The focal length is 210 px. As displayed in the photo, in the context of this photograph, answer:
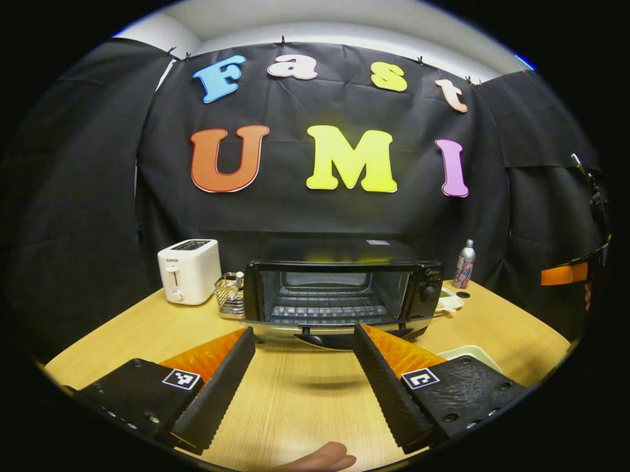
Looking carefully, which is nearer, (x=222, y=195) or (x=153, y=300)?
(x=153, y=300)

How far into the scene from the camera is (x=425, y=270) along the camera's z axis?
0.285m

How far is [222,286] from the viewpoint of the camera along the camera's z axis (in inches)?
16.71

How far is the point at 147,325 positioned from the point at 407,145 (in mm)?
1026

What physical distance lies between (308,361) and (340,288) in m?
0.240

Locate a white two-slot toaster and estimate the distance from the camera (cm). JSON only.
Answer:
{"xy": [189, 271], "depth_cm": 41.1}

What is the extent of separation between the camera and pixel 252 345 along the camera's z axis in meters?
0.128

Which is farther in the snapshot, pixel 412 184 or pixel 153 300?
pixel 412 184

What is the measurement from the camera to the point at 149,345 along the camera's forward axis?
0.248 metres

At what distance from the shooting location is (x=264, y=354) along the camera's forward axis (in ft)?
0.981

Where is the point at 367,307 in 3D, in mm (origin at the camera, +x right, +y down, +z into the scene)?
(110, 167, 405)

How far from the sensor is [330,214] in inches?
26.70

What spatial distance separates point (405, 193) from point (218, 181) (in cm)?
65.2

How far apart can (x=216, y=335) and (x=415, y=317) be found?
0.370 meters

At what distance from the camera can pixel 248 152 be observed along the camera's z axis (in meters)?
0.652

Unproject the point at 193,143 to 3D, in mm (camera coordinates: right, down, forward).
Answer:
(-450, -400, 625)

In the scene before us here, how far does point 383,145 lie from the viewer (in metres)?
0.682

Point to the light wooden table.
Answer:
[295, 406]

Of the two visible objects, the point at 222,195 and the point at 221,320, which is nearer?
the point at 221,320
